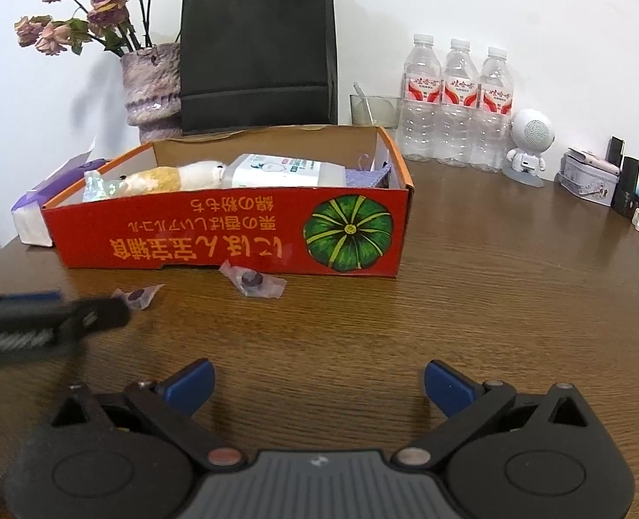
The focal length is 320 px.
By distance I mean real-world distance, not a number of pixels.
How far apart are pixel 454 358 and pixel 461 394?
0.081 meters

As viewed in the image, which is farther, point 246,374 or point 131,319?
point 131,319

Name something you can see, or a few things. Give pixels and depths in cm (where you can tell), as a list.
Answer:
- red cardboard box [233,233]: 22.0 cm
- dark disc [138,294]: 22.0 cm
- wipes pack [284,171]: 21.2 cm
- glass [373,110]

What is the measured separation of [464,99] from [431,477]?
0.532 m

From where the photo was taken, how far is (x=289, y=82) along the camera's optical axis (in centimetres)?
42.6

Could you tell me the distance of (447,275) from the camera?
9.25 inches

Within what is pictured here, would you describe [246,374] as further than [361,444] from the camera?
Yes

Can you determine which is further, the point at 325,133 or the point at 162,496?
the point at 325,133

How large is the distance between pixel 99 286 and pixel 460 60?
0.575 meters

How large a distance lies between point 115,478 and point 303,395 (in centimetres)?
12.0

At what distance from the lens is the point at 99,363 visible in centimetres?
16.3

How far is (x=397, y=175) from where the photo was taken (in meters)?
0.232

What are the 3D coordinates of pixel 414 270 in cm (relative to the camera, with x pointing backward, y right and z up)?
(-24.1, 7.3, -0.8)

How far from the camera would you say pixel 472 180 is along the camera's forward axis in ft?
1.446

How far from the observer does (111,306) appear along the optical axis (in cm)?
13.5

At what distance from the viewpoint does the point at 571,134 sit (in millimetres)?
444

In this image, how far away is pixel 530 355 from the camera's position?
0.537ft

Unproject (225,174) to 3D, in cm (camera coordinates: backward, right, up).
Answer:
(-20.4, -6.2, 5.7)
